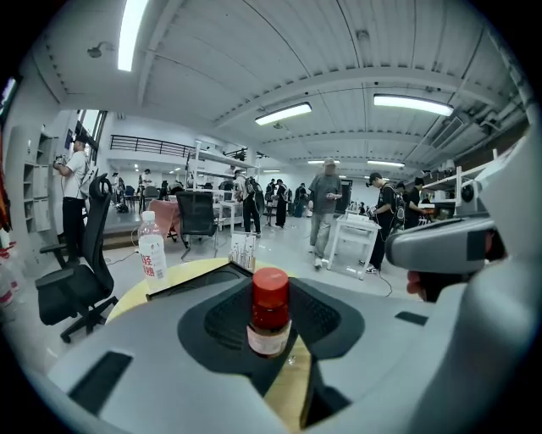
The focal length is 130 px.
Operator: Along the viewing direction, how far away is the bottle at pixel x=269, y=313 (metres)?
Robot: Maybe 0.09 metres.
Operator: For my depth test, please say which of the surface at x=358, y=153 and the surface at x=357, y=217 is the farther object.
Robot: The surface at x=358, y=153 is the farther one.
Operator: is the surface at x=336, y=259 behind the surface at x=358, y=197 depth-wise
Robot: No.
Operator: How much distance separates the camera from the surface at x=285, y=159 (metres)?
Robot: 4.73 metres, roughly.
Operator: How much distance separates the camera from the surface at x=264, y=236 (metres)?
Robot: It's about 3.01 metres away.
Operator: What's the straight distance from the bottle at pixel x=269, y=313 over to the surface at x=358, y=153 (metres)?
Robot: 5.37 metres
